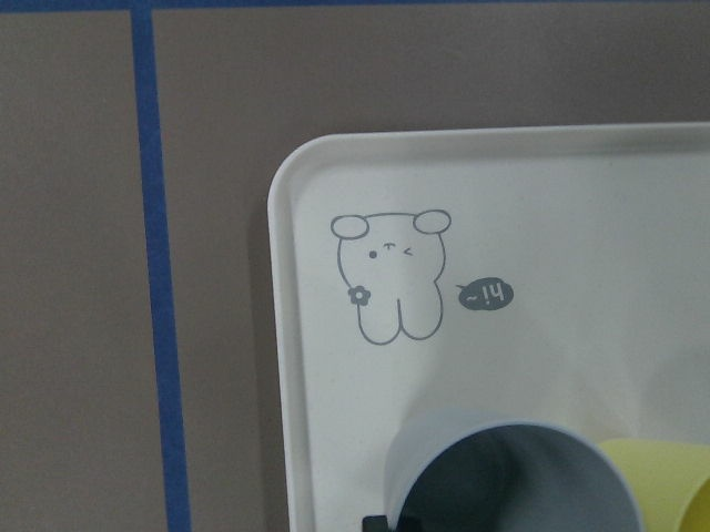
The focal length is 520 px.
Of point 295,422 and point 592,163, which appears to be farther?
point 592,163

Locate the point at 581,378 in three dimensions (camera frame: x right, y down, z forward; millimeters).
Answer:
(119, 58, 271)

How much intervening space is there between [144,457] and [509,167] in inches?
9.38

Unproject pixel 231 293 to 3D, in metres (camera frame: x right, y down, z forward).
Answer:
(-0.062, 0.012, 0.258)

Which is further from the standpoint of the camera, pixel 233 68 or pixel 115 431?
pixel 233 68

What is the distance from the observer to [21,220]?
24.8cm

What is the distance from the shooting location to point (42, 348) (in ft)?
0.80

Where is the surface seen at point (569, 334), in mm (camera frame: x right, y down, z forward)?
(113, 35, 274)

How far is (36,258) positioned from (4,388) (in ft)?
0.20

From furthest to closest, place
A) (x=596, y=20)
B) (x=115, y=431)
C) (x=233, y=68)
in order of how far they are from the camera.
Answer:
(x=596, y=20), (x=233, y=68), (x=115, y=431)

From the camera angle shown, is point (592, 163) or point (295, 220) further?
point (592, 163)

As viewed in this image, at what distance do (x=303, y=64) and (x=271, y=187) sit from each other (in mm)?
73

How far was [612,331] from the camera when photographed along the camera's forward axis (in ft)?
0.91

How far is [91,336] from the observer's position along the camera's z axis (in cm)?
24.6

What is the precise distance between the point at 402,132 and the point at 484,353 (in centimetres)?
12.4

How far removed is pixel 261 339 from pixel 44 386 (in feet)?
0.33

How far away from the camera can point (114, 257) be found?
25.2 cm

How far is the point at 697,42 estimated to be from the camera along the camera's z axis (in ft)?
1.04

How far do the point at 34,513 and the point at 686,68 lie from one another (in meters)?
0.43

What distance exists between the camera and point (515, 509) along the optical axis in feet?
0.78

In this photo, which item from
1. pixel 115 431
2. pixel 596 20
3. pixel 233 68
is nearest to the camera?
pixel 115 431

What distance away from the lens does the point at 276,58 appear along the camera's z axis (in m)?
0.28

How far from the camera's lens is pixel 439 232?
0.28 meters
